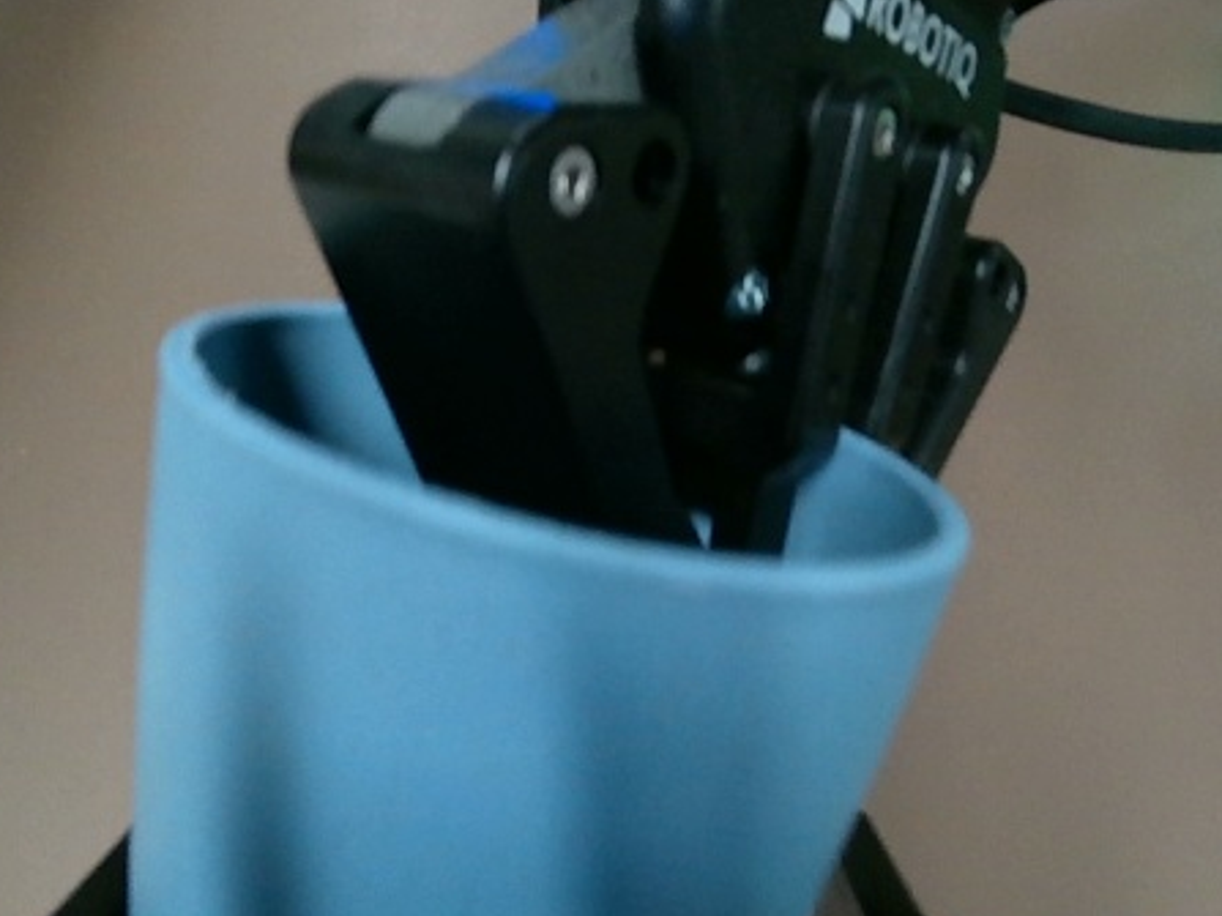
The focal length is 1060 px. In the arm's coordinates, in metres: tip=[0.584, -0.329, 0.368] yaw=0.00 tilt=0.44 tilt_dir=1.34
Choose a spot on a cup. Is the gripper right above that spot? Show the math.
Cup: at (518, 747)
Going straight down, the gripper lands at: (513, 830)
Offset right in the picture: about -0.002 m
Offset up in the picture: about 0.009 m
Picture right, in the arm's axes = (cos(yaw), sin(yaw)) = (cos(0.00), sin(0.00)) = (1.000, 0.000)
Picture up, in the arm's axes = (-sin(yaw), cos(yaw)) = (0.000, 1.000)
Move = offset right * picture right + offset up * picture up = -0.002 * (1.000, 0.000) + 0.009 * (0.000, 1.000) = (-0.002, 0.009) m
Target = tip + move = (0.584, -0.329) + (-0.002, 0.009) = (0.582, -0.320) m
Length of the move = sqrt((-0.002)^2 + 0.009^2) = 0.009 m
Lined up (within 0.02 m)? 0.009 < 0.02, so yes
